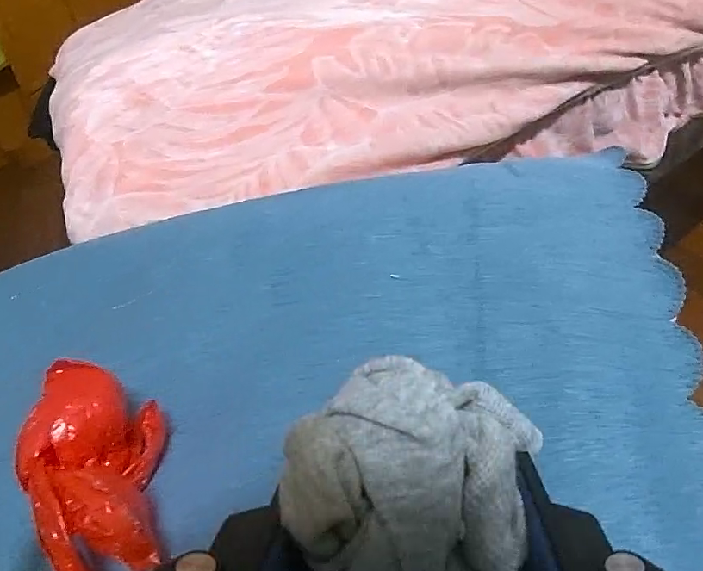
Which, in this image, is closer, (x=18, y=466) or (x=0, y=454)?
(x=18, y=466)

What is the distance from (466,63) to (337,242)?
1.105 feet

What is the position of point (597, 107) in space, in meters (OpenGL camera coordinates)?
(0.304, 0.235, -0.594)

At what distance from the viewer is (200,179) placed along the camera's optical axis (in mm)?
425

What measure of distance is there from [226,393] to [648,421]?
0.513 ft

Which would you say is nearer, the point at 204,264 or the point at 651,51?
the point at 204,264

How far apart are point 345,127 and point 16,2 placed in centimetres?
270.5

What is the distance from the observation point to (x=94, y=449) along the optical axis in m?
0.163

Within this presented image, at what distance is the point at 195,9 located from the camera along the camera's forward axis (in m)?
0.984

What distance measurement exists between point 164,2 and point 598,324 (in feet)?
5.249

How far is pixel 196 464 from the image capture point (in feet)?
0.593

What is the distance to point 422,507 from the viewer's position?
85 millimetres

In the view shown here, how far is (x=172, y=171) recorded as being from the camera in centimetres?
42.6

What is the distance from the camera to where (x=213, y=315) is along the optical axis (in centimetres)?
24.2

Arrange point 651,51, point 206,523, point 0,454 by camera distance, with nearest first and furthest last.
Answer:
point 206,523
point 0,454
point 651,51

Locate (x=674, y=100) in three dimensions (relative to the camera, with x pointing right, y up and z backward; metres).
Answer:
(0.494, 0.308, -0.685)

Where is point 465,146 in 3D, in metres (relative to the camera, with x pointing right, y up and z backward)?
(0.106, 0.134, -0.485)

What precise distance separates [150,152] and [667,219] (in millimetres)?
781

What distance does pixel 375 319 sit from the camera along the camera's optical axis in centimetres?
21.2

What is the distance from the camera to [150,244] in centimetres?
31.3

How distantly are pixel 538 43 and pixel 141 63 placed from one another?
17.36 inches

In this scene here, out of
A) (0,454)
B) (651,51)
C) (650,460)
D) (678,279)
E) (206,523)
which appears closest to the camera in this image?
(650,460)
